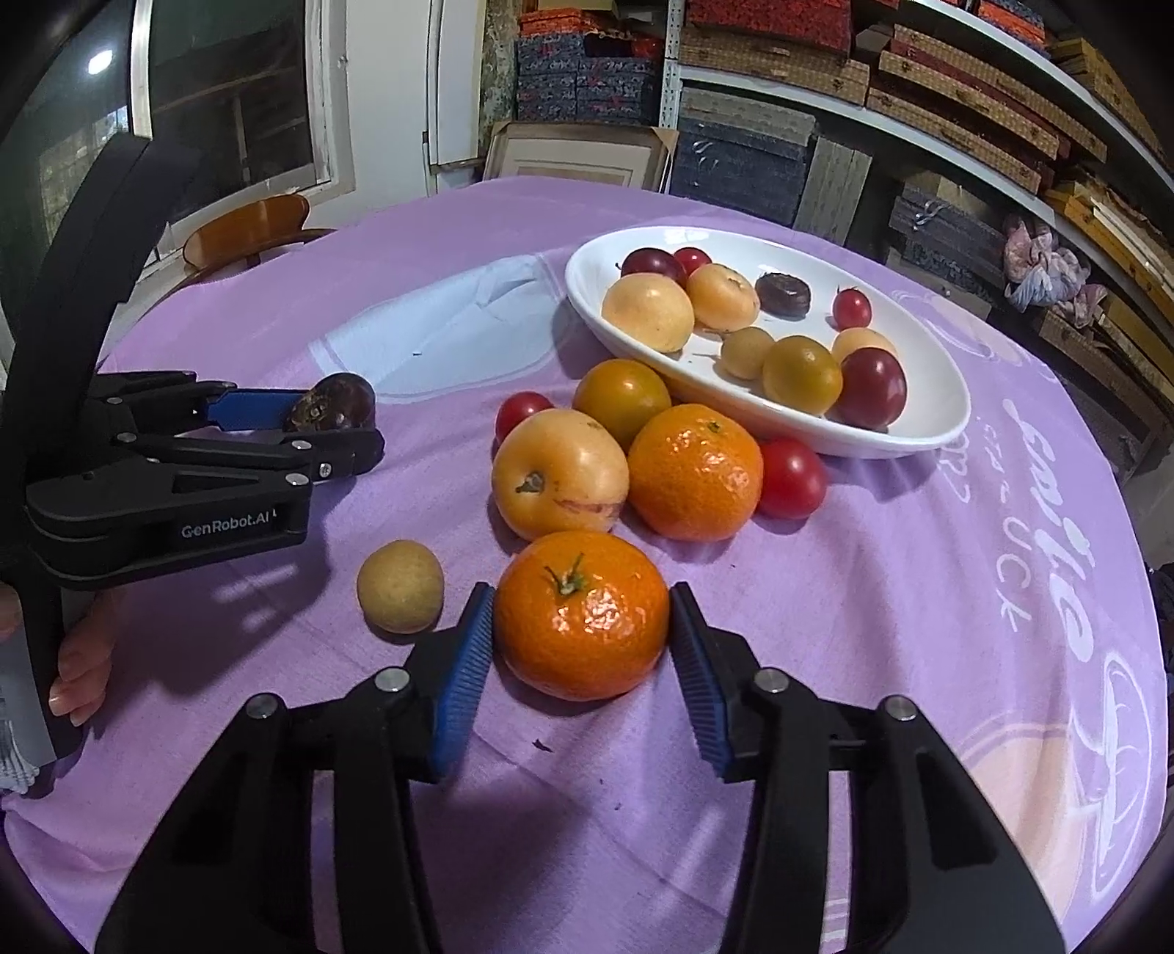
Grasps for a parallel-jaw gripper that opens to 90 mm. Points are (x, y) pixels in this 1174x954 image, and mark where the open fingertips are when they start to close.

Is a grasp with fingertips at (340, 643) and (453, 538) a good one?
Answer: Yes

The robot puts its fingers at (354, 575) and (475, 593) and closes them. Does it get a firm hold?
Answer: Yes

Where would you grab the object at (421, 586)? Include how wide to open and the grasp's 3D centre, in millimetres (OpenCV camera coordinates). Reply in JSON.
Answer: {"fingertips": [[343, 638], [475, 562]], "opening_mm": 51, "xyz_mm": [-54, 37, 132]}

